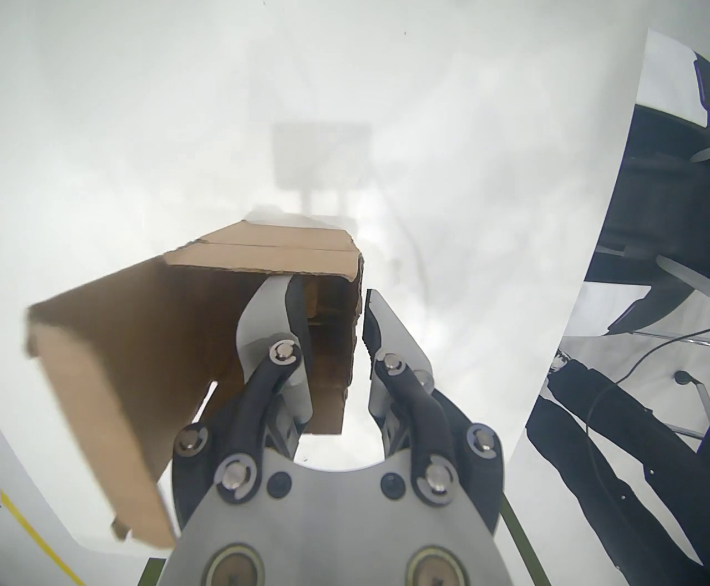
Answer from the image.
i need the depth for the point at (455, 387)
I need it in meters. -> Approximately 0.27 meters.
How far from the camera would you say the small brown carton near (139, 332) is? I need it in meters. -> Approximately 0.09 meters.
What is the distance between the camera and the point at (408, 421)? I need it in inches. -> Approximately 3 inches.
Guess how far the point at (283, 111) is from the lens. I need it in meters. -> Approximately 0.17 meters.
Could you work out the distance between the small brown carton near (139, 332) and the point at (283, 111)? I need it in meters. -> Approximately 0.16 meters.
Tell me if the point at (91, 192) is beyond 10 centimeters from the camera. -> Yep.
